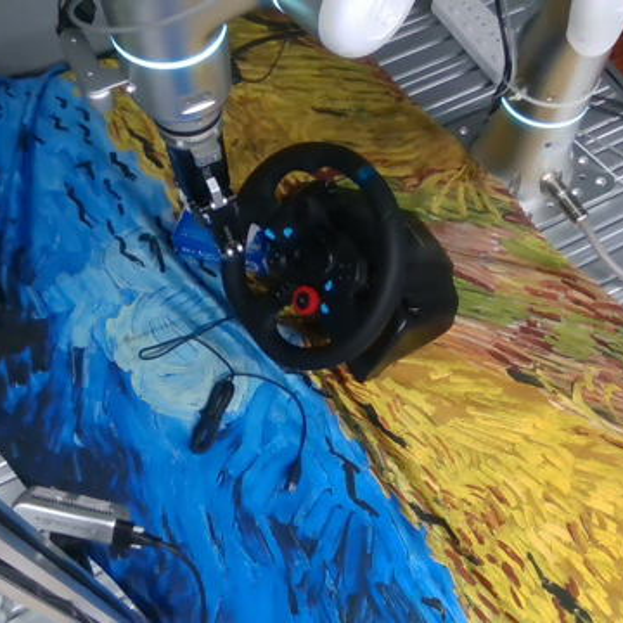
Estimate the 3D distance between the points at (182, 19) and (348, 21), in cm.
13.4
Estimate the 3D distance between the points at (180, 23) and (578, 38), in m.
0.509
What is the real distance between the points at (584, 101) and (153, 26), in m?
0.628
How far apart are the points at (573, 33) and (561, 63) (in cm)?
5.2
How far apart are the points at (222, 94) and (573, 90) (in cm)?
49.8
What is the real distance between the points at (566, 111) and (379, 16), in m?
0.502
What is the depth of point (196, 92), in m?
0.709
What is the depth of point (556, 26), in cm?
93.9
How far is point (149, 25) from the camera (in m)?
0.632
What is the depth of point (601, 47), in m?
0.958
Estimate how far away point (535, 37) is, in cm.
97.7
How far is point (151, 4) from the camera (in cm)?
61.3
